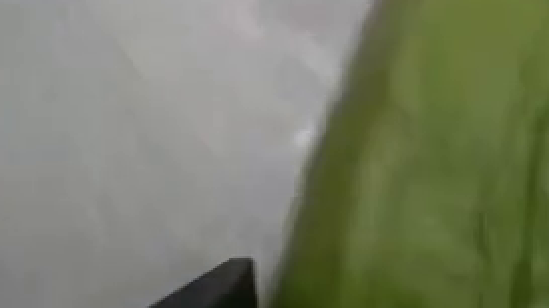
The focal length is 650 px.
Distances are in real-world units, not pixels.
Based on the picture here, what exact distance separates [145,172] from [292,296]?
0.182 ft

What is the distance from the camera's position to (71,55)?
164 millimetres

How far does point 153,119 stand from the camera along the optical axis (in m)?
0.157

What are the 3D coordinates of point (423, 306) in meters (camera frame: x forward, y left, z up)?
(0.100, -0.024, -0.024)

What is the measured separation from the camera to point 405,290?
0.331 ft

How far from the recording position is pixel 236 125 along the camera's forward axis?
0.155 m

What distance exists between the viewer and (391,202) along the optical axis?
0.343 ft

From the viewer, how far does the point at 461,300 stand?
0.100 metres

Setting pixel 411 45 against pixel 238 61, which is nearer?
pixel 411 45

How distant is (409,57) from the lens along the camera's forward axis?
0.111 m

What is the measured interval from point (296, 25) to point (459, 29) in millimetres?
55

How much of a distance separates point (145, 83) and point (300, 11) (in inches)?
1.60

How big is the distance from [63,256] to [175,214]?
26 mm

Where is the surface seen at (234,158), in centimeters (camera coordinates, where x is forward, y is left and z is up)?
(15.3, 0.9, -0.1)

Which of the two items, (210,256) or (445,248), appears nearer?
(445,248)

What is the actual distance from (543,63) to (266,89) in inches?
2.61

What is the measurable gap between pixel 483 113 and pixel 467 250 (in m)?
0.024

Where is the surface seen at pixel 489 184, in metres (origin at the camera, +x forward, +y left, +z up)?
(0.105, -0.036, -0.005)

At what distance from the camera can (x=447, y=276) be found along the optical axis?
0.101 metres

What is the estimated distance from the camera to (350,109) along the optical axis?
12.1 cm

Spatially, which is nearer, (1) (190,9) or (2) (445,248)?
(2) (445,248)
